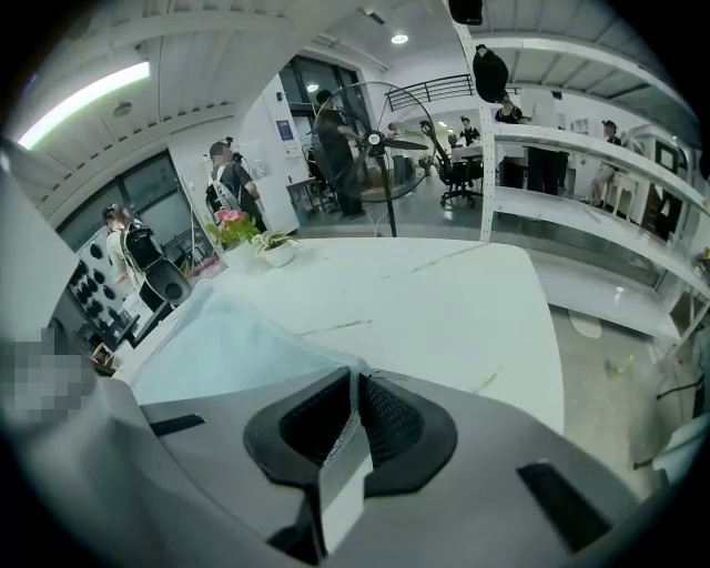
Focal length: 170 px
does pixel (318, 265) sit closer to the lens than pixel (465, 232) does
yes

How far does the camera sit from pixel (359, 241) in meters? Digits only.
0.33

Figure out the depth difference between pixel (305, 189) and the closer pixel (280, 222)
Use meters. Digits only.
0.53

how far pixel (264, 264) from pixel (465, 232)
Use meters. Digits only.
1.58

Which one is less deep in the scene, pixel (264, 264) or pixel (270, 152)?
pixel (264, 264)

Distance, pixel (280, 222) to pixel (359, 241) in meters? Digits only.
2.78

